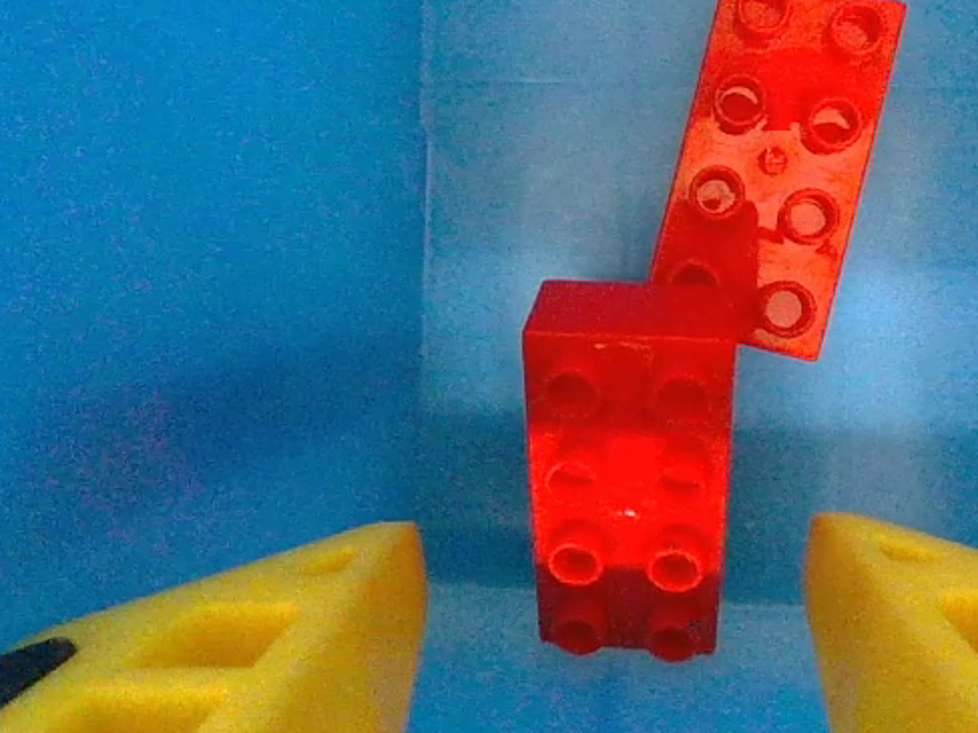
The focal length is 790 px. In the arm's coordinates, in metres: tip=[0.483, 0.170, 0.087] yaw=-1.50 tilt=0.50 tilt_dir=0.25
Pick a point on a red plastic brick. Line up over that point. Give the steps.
Red plastic brick: at (629, 462)
Where the gripper would land: (633, 497)
Gap right in the image ≈ -0.001 m
Gap up in the image ≈ 0.005 m
Image right, in the arm's axes = (cos(yaw), sin(yaw)) = (cos(-1.50), sin(-1.50)) = (0.071, -0.997)
Image up, in the arm's axes = (-sin(yaw), cos(yaw)) = (0.997, 0.071)
Move = gap right × image right + gap up × image up = -0.001 × (0.071, -0.997) + 0.005 × (0.997, 0.071) = (0.005, 0.001) m
New position = tip + move = (0.483, 0.170) + (0.005, 0.001) = (0.488, 0.171) m
Distance to move = √(0.005² + 0.001²) = 0.005 m
Lined up before moving (within 0.02 m)? 0.005 < 0.02, so yes
